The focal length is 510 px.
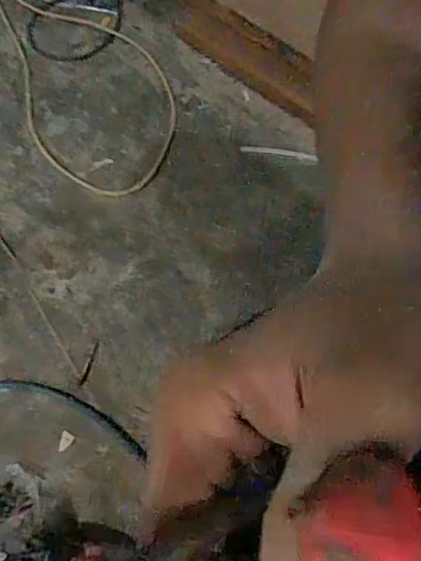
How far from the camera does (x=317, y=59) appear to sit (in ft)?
2.19

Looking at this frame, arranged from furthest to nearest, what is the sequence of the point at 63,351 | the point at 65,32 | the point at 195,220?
the point at 65,32
the point at 195,220
the point at 63,351

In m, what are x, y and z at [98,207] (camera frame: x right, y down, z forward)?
(-0.156, -0.102, 0.709)

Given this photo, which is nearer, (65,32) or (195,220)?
(195,220)

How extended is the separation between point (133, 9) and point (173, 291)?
0.51 metres

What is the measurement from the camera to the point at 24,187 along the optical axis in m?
0.71

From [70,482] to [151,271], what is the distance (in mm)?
269

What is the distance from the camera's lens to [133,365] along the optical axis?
629 mm

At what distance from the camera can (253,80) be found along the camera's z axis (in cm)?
75.7

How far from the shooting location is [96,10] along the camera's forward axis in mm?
828

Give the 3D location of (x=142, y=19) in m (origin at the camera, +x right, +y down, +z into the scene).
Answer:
(-0.112, -0.428, 0.826)

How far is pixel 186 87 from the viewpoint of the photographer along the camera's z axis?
30.37 inches

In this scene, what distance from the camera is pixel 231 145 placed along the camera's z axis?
29.43 inches

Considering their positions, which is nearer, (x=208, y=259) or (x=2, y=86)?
(x=208, y=259)

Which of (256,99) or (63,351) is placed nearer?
(63,351)

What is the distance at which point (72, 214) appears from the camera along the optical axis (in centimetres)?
70.5

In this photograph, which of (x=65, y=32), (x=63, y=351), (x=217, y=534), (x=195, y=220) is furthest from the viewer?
(x=65, y=32)

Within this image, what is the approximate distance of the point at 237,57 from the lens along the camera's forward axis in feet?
2.43

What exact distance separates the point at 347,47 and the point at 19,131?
470mm

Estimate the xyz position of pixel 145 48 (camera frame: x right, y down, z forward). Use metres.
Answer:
(-0.104, -0.369, 0.800)

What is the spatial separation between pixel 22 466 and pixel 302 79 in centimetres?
60.7

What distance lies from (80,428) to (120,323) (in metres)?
0.13

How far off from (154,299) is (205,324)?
0.240 feet
